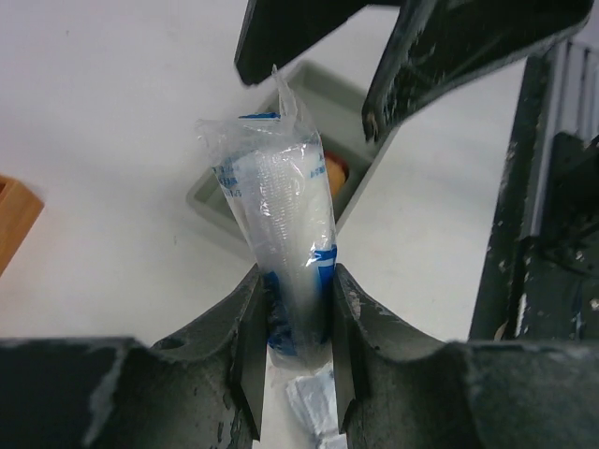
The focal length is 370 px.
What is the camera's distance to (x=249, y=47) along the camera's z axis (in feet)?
0.470

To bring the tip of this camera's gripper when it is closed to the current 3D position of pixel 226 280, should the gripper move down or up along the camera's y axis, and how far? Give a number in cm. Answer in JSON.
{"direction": "down", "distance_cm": 3.5}

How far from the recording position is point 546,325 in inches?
14.77

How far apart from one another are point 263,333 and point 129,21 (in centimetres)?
52.0

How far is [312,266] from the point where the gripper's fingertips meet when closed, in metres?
0.033

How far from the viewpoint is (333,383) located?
0.316 m

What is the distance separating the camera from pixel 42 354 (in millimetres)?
34

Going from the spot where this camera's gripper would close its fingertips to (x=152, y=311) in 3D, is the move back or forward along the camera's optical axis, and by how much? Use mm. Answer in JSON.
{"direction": "forward", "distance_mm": 181}

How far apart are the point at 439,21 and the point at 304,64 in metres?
0.369

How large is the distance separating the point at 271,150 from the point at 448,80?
5.6 centimetres

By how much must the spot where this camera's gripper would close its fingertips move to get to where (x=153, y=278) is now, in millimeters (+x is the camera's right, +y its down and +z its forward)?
(-141, 32, 193)

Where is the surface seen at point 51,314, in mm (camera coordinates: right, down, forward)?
(-223, 80, 317)

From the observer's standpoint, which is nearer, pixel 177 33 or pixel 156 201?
pixel 156 201

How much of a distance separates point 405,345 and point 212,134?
0.262 ft

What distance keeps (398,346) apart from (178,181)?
0.359m

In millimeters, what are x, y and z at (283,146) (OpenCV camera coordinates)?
(-6, -22, 104)

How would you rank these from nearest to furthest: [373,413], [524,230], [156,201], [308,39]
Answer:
[373,413] → [308,39] → [156,201] → [524,230]

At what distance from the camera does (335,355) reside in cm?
11.6

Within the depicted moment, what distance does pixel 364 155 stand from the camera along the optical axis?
1.298 ft

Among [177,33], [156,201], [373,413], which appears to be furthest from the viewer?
[177,33]

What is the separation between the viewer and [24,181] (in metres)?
0.363

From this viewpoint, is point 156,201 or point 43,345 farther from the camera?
point 156,201

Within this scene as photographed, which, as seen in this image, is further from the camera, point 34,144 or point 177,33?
point 177,33

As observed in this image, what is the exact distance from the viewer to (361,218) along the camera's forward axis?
400mm

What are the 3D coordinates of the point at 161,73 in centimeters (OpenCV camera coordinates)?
(-17.6, -18.4, 44.4)

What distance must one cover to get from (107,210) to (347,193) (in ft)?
0.809

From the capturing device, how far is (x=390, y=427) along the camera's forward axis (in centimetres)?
5.6
